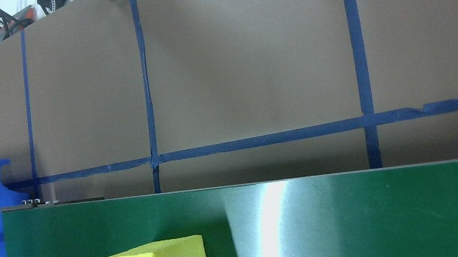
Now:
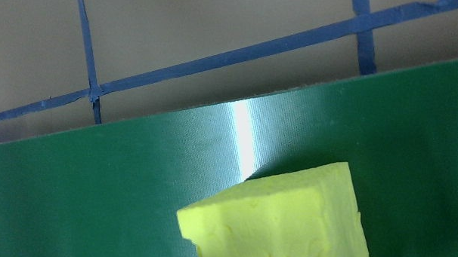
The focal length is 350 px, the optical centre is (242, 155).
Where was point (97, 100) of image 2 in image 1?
[157, 167]
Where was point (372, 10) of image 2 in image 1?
[375, 111]
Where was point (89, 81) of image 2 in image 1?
[151, 151]
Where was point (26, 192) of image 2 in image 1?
[103, 242]
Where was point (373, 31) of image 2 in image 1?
[377, 126]
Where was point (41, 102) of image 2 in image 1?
[107, 166]
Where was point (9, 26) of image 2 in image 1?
[84, 104]
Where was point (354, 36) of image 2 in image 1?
[362, 129]
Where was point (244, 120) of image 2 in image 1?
[283, 195]
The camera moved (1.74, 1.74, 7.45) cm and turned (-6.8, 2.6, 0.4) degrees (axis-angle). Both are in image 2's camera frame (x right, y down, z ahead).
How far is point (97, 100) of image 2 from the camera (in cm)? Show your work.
Same point in image 1: (157, 167)
Lens distortion: small
Without the rotation = (157, 167) rotated by (6.8, -2.6, -0.4) degrees = (140, 126)
Shift in x = 140 - 97 = 43 px
Pixels from centre = 140 - 242 = -102 px
Depth = (focal length * move right - pixels from centre * move ahead) / shift = (350 * 1.74 - (-102) * 7.45) / 43 = (609 - (-759.9)) / 43 = 1368.9 / 43 = 31.8 cm
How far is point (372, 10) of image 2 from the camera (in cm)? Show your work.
Same point in image 1: (375, 111)
Lens distortion: small
Without the rotation = (375, 111) rotated by (6.8, -2.6, -0.4) degrees = (359, 68)
Shift in y = 68 - 10 = 58 px
Pixels from centre = 68 - 155 = -87 px
Depth = (focal length * move down - pixels from centre * move ahead) / shift = (350 * 1.74 - (-87) * 7.45) / 58 = (609 - (-648.15)) / 58 = 1257.15 / 58 = 21.7 cm
